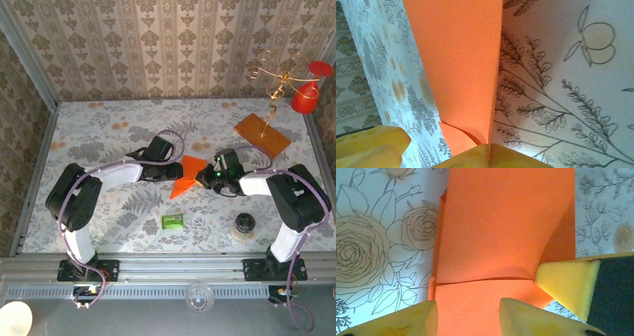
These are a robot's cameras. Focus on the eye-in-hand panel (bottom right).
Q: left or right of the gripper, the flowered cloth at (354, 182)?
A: Hmm, left.
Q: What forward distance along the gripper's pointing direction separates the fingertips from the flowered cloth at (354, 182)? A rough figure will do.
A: Roughly 4 cm ahead of the tips.
